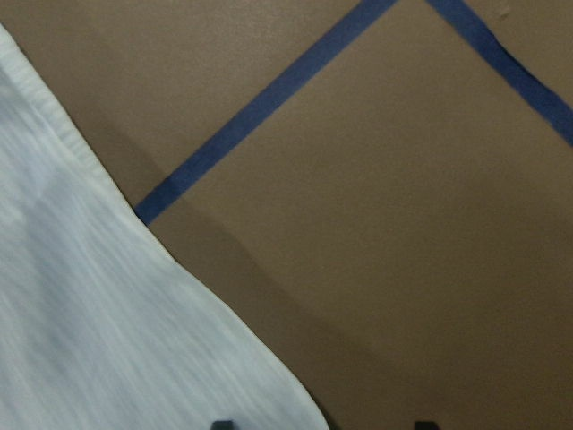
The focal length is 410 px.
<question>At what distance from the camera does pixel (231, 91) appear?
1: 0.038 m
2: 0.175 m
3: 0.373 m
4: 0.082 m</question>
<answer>2: 0.175 m</answer>
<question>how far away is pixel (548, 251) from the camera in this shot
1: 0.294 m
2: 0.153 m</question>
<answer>2: 0.153 m</answer>
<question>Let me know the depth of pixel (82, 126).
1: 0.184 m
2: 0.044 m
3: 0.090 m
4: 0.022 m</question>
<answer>1: 0.184 m</answer>
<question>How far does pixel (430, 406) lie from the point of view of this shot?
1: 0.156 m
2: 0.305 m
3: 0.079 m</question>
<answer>1: 0.156 m</answer>
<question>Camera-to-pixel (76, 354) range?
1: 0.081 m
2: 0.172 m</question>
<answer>2: 0.172 m</answer>
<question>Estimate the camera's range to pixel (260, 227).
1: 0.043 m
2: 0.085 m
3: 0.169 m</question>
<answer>3: 0.169 m</answer>
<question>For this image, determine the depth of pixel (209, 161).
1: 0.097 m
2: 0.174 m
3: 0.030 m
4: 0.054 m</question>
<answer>2: 0.174 m</answer>
